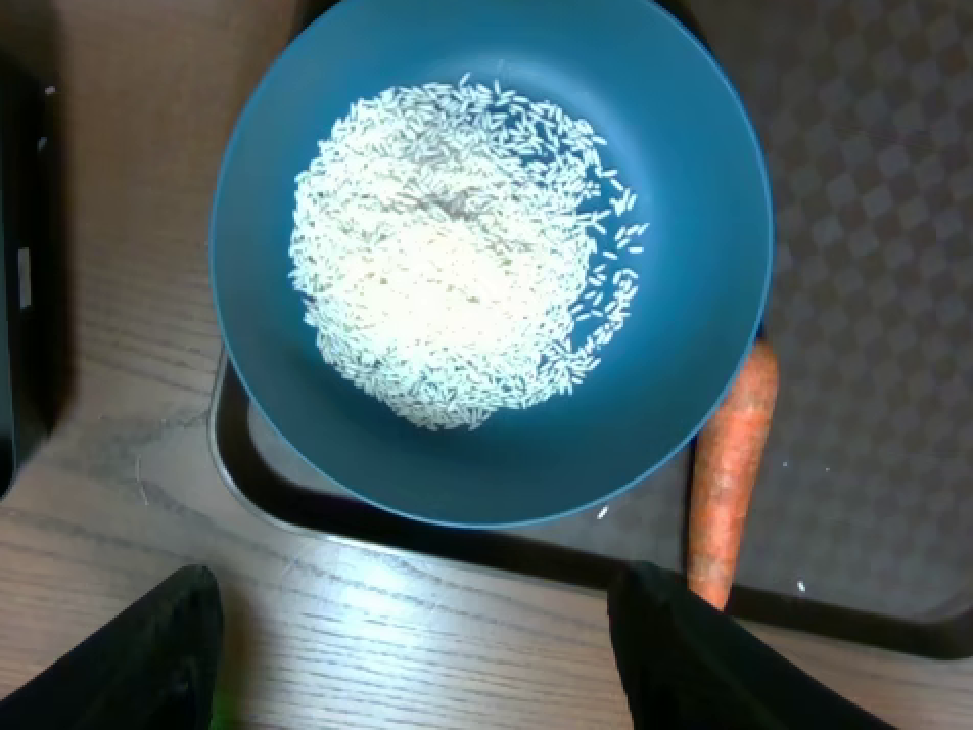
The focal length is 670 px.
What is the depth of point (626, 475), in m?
0.261
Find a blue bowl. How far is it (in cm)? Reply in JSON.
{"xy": [591, 52], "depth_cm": 25.1}
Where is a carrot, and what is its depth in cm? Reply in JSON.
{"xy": [732, 436], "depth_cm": 28.0}
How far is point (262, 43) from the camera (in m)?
0.259
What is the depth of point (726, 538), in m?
0.289
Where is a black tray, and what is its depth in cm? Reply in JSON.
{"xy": [906, 536], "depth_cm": 32.7}
